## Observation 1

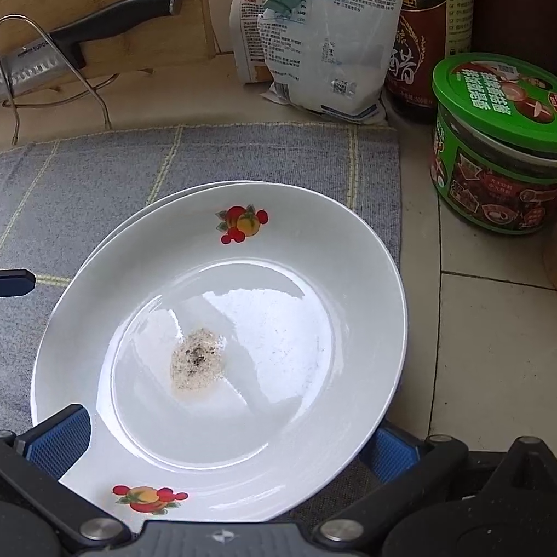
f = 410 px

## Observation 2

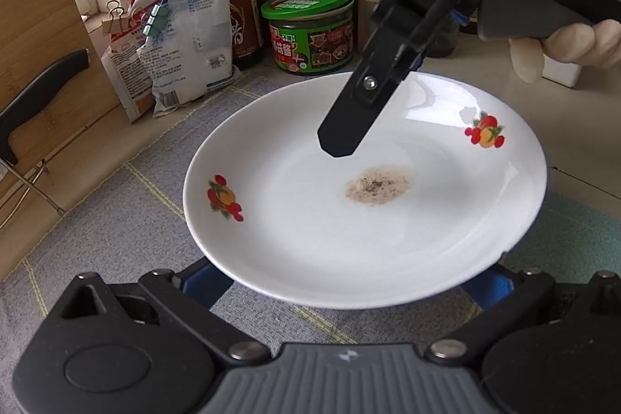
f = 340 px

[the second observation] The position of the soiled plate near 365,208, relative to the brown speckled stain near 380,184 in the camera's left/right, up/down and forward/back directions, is 8 mm left, 11 mm down and 12 mm back.
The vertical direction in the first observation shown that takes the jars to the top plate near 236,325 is down.
